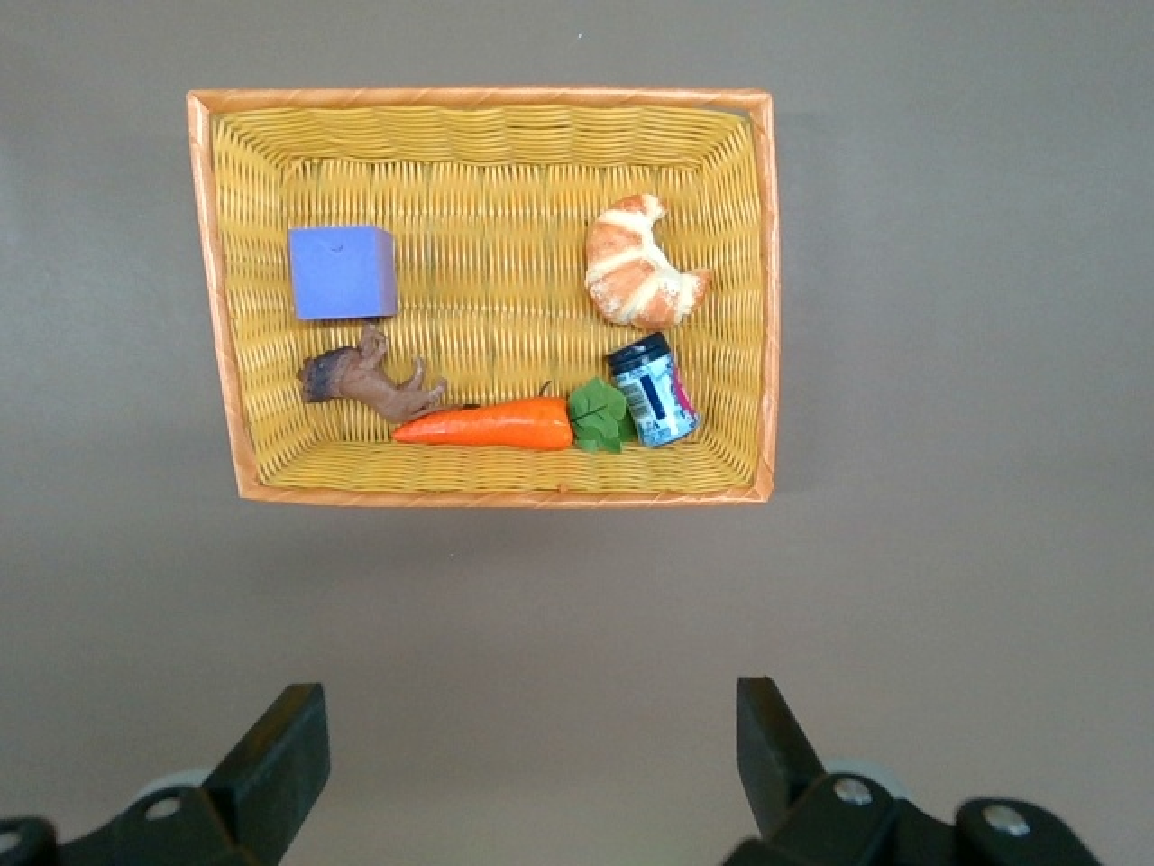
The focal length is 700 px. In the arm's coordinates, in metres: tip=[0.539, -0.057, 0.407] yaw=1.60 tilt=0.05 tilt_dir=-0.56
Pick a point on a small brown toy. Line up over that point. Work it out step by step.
Small brown toy: at (347, 370)
Spot straight below the gripper: (577, 435)
Error right in the picture ≈ -0.174 m
Error up in the picture ≈ 0.050 m
Picture right, in the arm's axes = (cos(yaw), sin(yaw)) = (cos(1.60), sin(1.60)) = (-0.029, 1.000)
Picture up, in the arm's axes = (-sin(yaw), cos(yaw)) = (-1.000, -0.029)
Move = error right × picture right + error up × picture up = -0.174 × (-0.029, 1.000) + 0.050 × (-1.000, -0.029) = (-0.045, -0.175) m
Target = tip + move = (0.539, -0.057) + (-0.045, -0.175) = (0.494, -0.232) m
Distance to move = √((-0.045)² + (-0.175)²) = 0.181 m
Lined up to begin with (within 0.02 m)? 0.181 ≥ 0.02, so no
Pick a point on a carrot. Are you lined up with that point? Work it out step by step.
Carrot: at (534, 423)
Spot straight below the gripper: (577, 435)
Error right in the picture ≈ -0.032 m
Error up in the picture ≈ 0.010 m
Picture right, in the arm's axes = (cos(yaw), sin(yaw)) = (cos(1.60), sin(1.60)) = (-0.029, 1.000)
Picture up, in the arm's axes = (-sin(yaw), cos(yaw)) = (-1.000, -0.029)
Move = error right × picture right + error up × picture up = -0.032 × (-0.029, 1.000) + 0.010 × (-1.000, -0.029) = (-0.009, -0.032) m
Target = tip + move = (0.539, -0.057) + (-0.009, -0.032) = (0.530, -0.089) m
Distance to move = √((-0.009)² + (-0.032)²) = 0.033 m
Lined up (within 0.02 m)? 0.033 ≥ 0.02, so no
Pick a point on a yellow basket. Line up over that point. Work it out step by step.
Yellow basket: at (487, 181)
Spot straight below the gripper: (577, 435)
Error right in the picture ≈ -0.067 m
Error up in the picture ≈ 0.192 m
Picture right, in the arm's axes = (cos(yaw), sin(yaw)) = (cos(1.60), sin(1.60)) = (-0.029, 1.000)
Picture up, in the arm's axes = (-sin(yaw), cos(yaw)) = (-1.000, -0.029)
Move = error right × picture right + error up × picture up = -0.067 × (-0.029, 1.000) + 0.192 × (-1.000, -0.029) = (-0.190, -0.073) m
Target = tip + move = (0.539, -0.057) + (-0.190, -0.073) = (0.349, -0.130) m
Distance to move = √((-0.190)² + (-0.073)²) = 0.204 m
Lined up to begin with (within 0.02 m)? 0.204 ≥ 0.02, so no
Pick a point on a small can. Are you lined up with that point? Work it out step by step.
Small can: at (642, 368)
Spot straight below the gripper: (577, 435)
Error right in the picture ≈ 0.048 m
Error up in the picture ≈ 0.051 m
Picture right, in the arm's axes = (cos(yaw), sin(yaw)) = (cos(1.60), sin(1.60)) = (-0.029, 1.000)
Picture up, in the arm's axes = (-sin(yaw), cos(yaw)) = (-1.000, -0.029)
Move = error right × picture right + error up × picture up = 0.048 × (-0.029, 1.000) + 0.051 × (-1.000, -0.029) = (-0.052, 0.047) m
Target = tip + move = (0.539, -0.057) + (-0.052, 0.047) = (0.487, -0.010) m
Distance to move = √((-0.052)² + 0.047²) = 0.070 m
Lined up (within 0.02 m)? 0.070 ≥ 0.02, so no
